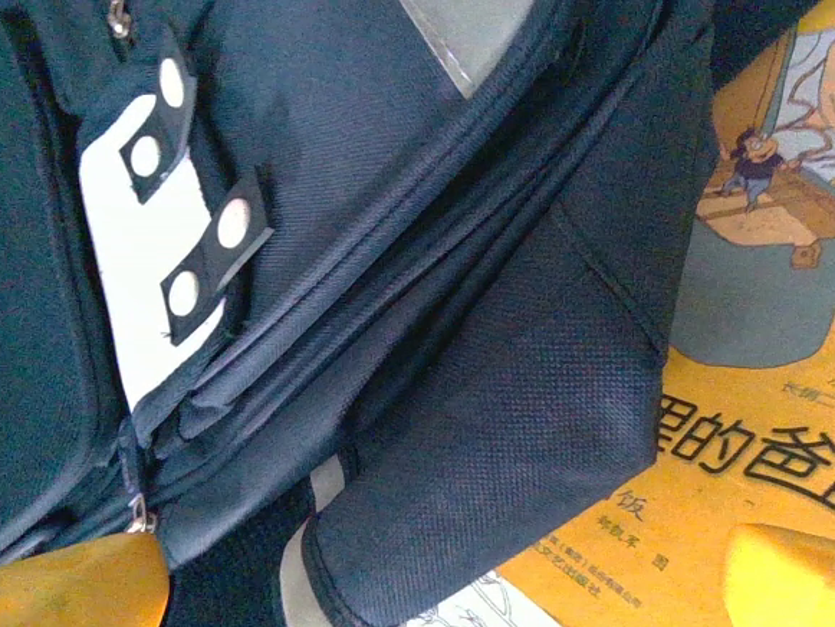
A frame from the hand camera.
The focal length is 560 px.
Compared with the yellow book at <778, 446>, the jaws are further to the left in the image.
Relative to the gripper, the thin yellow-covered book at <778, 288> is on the right.
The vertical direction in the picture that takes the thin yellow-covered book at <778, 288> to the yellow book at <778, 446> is down.
